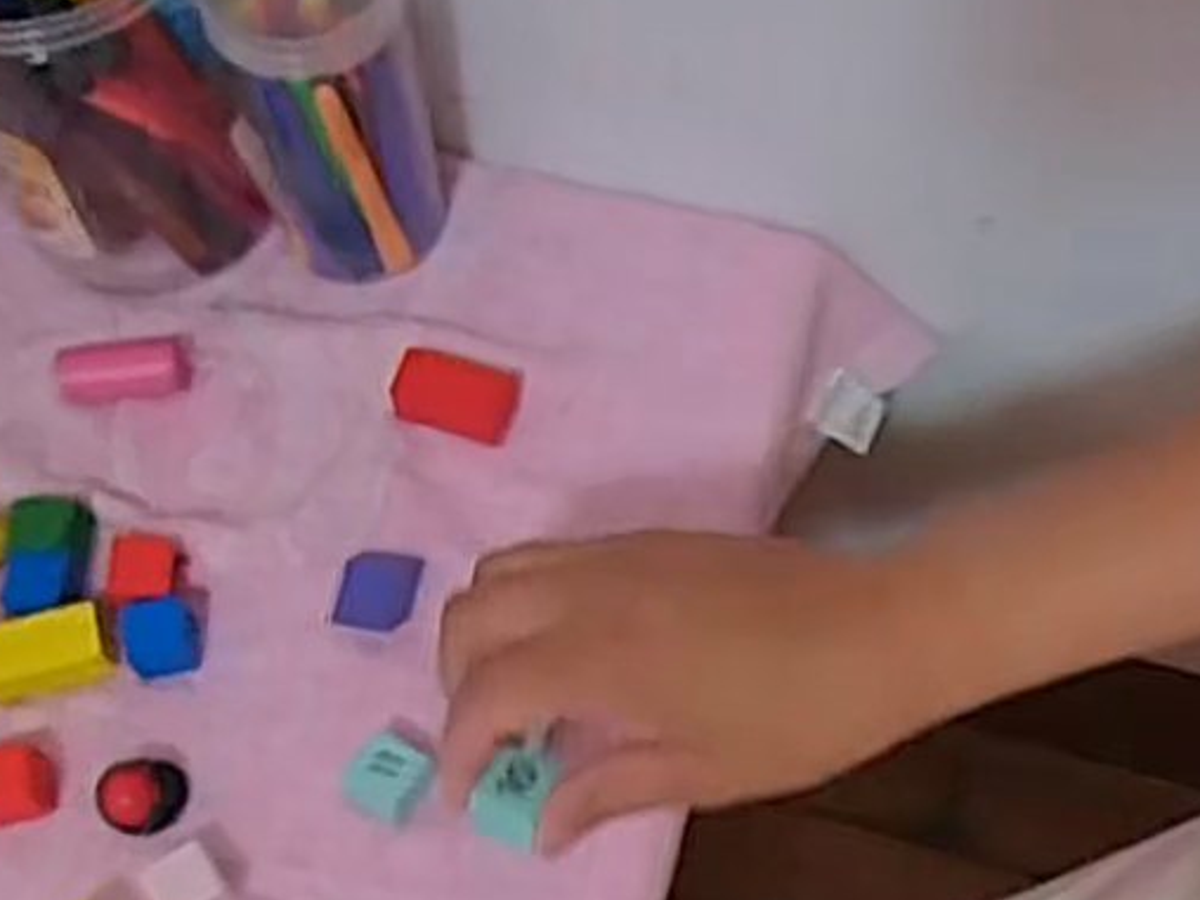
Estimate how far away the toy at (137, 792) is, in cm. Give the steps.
Edges: (94, 797), (190, 797)
Actual size: about 3.1 cm
Size in the image = 190 - 94 = 96 px
Focal length: about 1660 px
Distance from the camera = focal length * actual size / size in the image = 1660 * 3.1 / 96 = 53.6 cm
